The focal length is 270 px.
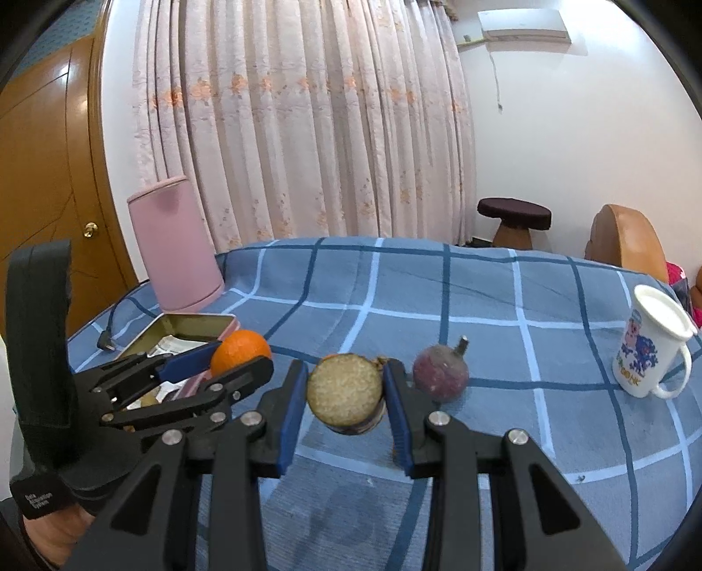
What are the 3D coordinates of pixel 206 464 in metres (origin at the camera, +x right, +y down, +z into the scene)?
(-0.041, 0.049, 0.062)

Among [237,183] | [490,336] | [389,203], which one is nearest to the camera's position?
[490,336]

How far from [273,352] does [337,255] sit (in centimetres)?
18.9

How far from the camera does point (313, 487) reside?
0.162 m

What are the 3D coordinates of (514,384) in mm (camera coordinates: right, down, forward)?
(166, 81, 212)

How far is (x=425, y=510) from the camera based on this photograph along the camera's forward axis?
0.136 meters

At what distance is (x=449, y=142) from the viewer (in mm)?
1743

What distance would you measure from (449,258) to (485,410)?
226 mm

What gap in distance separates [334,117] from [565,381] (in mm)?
1432

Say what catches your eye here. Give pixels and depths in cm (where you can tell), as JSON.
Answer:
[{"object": "pale curtain", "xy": [303, 123], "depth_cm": 104.8}, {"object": "wooden door", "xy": [48, 175]}, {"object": "white mug", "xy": [653, 346]}]

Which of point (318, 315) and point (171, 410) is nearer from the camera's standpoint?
point (171, 410)

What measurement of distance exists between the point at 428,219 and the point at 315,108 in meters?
1.176

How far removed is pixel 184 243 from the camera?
378 millimetres

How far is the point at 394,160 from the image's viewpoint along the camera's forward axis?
1.459m

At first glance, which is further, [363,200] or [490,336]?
[363,200]

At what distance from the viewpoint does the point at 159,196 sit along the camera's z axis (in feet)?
1.049

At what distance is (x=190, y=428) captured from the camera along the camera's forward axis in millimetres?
86

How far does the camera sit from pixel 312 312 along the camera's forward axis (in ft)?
1.217
